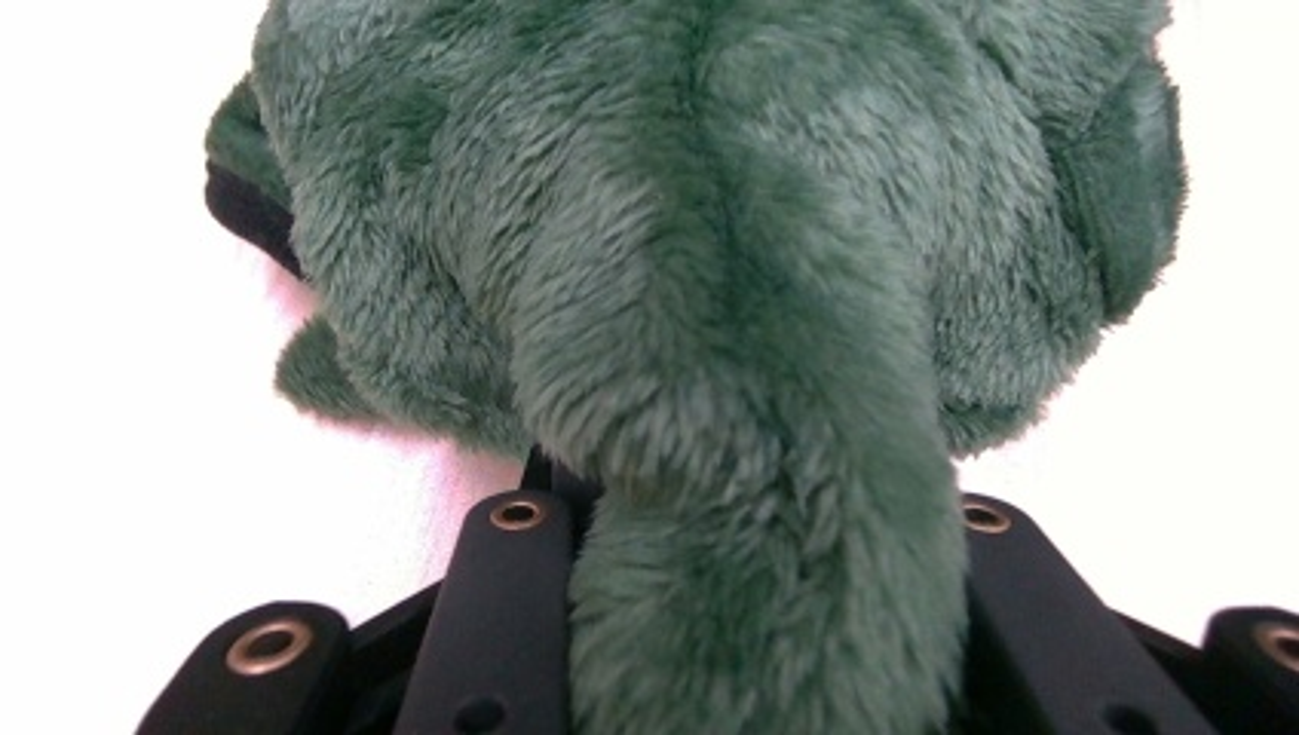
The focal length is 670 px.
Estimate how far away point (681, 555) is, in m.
0.063
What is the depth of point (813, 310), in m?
0.070
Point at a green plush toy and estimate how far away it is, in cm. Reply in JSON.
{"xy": [733, 243], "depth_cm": 7.3}
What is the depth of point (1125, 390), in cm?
16.3
